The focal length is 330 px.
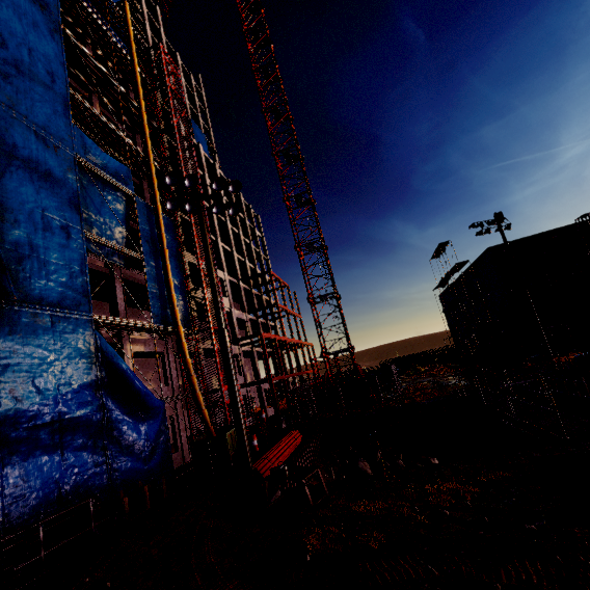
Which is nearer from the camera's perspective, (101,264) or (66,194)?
(66,194)

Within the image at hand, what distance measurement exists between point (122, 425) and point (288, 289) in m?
33.5

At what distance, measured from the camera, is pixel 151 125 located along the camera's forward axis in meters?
25.5

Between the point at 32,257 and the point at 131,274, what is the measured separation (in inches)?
591

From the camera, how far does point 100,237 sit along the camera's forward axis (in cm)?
1614

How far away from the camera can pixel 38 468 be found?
10308mm

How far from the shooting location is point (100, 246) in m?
16.6

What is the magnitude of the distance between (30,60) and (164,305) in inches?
494

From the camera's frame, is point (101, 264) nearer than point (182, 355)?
No

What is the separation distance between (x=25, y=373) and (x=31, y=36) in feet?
50.5

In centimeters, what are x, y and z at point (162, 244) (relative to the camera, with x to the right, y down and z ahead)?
(-819, -306, 2051)

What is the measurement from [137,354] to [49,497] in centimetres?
1326

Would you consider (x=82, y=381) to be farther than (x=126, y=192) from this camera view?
No

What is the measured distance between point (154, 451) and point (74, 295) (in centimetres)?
780

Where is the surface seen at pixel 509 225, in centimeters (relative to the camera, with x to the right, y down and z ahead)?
(1537, -493, 2413)

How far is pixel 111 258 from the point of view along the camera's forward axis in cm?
1726

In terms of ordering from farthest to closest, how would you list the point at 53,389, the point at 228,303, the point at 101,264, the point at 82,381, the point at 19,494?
the point at 228,303
the point at 101,264
the point at 82,381
the point at 53,389
the point at 19,494

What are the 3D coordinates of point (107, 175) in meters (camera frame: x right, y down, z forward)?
(-10.03, -6.35, 17.91)

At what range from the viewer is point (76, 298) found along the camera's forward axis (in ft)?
44.7

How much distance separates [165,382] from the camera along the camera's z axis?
68.9 feet

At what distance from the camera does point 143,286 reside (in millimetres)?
21939

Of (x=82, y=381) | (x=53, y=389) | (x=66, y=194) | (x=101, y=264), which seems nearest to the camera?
(x=53, y=389)

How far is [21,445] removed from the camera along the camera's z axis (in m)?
10.0
